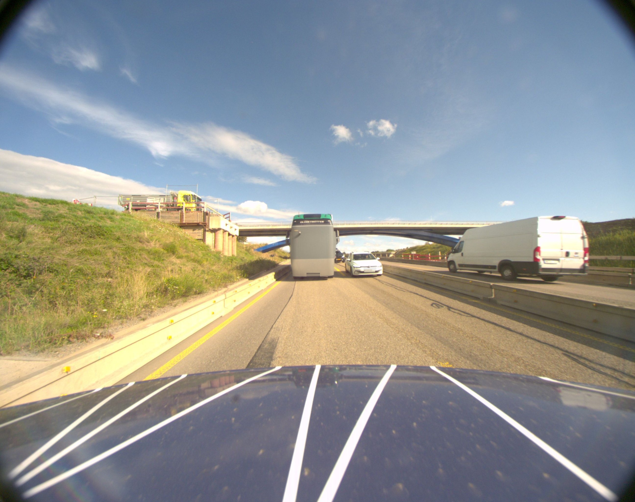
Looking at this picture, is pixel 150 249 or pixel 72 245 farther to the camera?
pixel 150 249

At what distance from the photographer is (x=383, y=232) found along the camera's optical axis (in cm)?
6032

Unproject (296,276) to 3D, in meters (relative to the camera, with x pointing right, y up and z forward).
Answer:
(-1.20, -1.24, 11.85)

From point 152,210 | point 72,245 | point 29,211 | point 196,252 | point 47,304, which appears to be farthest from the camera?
point 152,210

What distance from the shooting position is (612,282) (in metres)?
6.87

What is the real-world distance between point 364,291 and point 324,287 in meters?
1.99

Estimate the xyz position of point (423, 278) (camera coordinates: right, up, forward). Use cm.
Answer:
(470, -114, 1001)

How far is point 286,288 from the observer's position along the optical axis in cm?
1051

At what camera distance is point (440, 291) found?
8.50 meters

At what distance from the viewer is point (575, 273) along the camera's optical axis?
738cm

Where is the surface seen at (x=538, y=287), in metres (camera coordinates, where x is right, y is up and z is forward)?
(8.69, -1.36, 8.82)

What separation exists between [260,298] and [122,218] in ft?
54.6

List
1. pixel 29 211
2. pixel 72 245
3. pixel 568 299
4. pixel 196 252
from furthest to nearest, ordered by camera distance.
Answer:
pixel 196 252
pixel 29 211
pixel 72 245
pixel 568 299

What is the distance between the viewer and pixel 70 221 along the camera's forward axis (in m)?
13.3

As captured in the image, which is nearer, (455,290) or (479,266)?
(455,290)

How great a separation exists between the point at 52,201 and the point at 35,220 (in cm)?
355

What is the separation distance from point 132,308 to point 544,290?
13.7 meters

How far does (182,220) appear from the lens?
23878mm

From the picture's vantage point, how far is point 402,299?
24.3 ft

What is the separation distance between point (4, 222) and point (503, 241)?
21.7m

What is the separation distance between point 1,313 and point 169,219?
21.8 meters

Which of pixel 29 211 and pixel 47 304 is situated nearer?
pixel 47 304

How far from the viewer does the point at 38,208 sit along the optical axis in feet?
42.7
